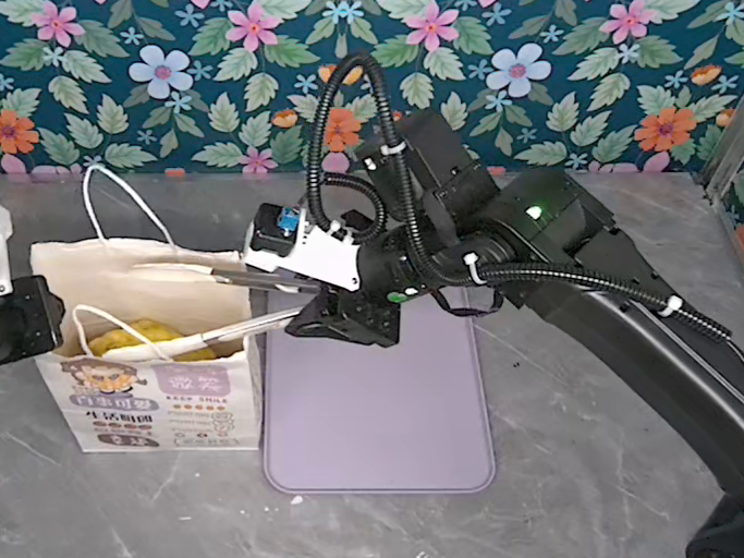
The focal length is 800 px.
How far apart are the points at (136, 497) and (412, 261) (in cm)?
51.2
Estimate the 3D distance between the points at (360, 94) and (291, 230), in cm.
60.8
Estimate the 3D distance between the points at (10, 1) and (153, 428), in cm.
58.2
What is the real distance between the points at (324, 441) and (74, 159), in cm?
60.9
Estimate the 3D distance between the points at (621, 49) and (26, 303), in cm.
85.4
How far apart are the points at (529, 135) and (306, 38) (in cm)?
38.2
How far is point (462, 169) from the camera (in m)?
0.552
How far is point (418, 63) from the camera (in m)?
1.114
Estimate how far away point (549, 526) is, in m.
0.892
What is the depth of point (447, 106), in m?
1.175
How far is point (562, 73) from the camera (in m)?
1.126
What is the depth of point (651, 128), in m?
1.200
